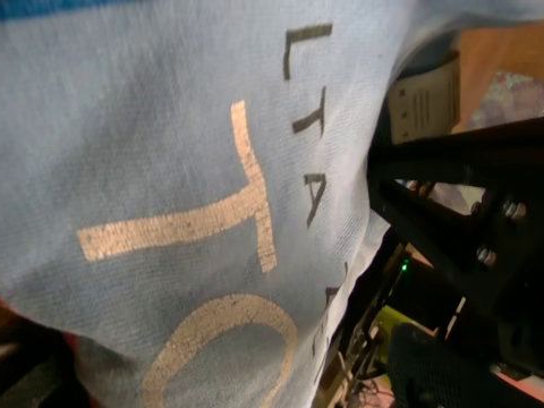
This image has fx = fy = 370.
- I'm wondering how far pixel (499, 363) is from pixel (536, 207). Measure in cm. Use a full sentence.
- The actual distance between pixel (536, 207) and pixel (499, 363) is close to 26.5 cm.
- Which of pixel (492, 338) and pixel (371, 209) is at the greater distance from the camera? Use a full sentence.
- Between pixel (492, 338) and pixel (371, 209), the greater distance from the camera belongs to pixel (492, 338).
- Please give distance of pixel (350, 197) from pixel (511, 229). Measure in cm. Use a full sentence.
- From pixel (350, 197) to pixel (511, 229) it is 5.6 cm.
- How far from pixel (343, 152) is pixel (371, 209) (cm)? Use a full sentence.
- Going straight from pixel (371, 209) to pixel (343, 152) covers 5.5 cm.
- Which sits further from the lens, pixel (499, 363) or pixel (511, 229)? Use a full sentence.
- Between pixel (511, 229) and pixel (499, 363), the more distant from the lens is pixel (499, 363).
